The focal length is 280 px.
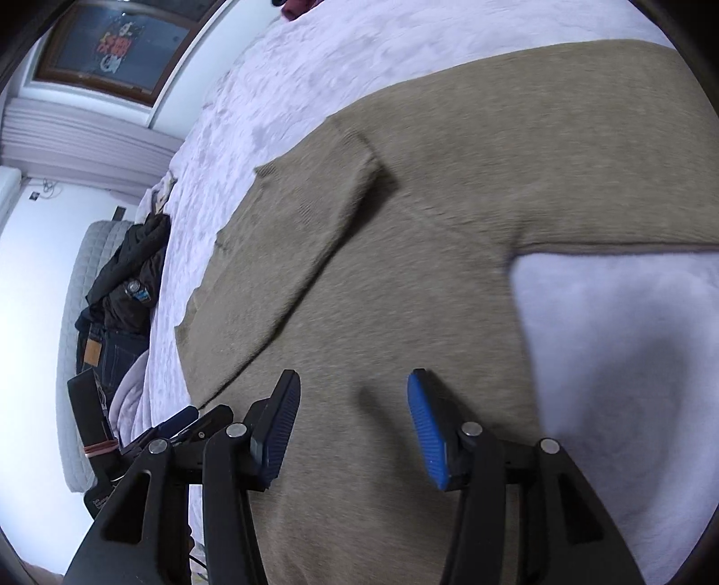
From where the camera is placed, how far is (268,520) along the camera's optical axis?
0.180 meters

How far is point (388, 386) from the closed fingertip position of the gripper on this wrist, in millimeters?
17

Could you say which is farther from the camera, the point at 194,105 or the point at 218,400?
the point at 194,105

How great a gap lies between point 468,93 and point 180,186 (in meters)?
0.980

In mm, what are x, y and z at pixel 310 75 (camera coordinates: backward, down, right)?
(-241, -274, -50)

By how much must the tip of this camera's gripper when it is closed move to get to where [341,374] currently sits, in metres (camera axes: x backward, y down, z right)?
(-0.024, 0.001, -0.007)

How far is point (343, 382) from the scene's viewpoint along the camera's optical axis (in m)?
0.151

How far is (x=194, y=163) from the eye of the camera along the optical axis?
0.644 metres

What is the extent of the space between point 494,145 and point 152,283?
853 millimetres

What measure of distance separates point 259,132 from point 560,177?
35.8cm

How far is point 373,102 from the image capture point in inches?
6.62

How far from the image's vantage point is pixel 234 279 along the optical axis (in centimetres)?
27.8

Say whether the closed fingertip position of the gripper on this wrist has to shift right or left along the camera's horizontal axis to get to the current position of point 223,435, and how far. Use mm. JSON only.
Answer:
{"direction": "left", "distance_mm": 41}

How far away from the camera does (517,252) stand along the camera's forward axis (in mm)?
101

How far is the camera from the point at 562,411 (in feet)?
0.251

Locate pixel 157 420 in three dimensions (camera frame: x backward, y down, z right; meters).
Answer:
(-0.588, 0.320, -0.548)

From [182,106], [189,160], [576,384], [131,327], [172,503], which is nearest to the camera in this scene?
[172,503]

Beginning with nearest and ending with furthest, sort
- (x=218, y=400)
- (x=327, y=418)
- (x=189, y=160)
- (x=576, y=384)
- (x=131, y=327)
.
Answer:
(x=576, y=384), (x=327, y=418), (x=218, y=400), (x=131, y=327), (x=189, y=160)

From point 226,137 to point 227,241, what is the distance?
325 mm

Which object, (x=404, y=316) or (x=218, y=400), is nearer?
(x=404, y=316)

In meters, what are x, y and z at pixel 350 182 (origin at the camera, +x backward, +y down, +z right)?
(-0.169, -0.082, -0.001)

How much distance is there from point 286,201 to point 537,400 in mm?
231

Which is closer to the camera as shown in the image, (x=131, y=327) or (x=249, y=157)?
(x=249, y=157)

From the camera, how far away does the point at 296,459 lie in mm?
167

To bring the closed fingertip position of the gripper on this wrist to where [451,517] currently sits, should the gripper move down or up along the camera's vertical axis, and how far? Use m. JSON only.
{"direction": "down", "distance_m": 0.060}

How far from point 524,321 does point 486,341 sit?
18 mm

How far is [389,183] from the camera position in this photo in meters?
0.151
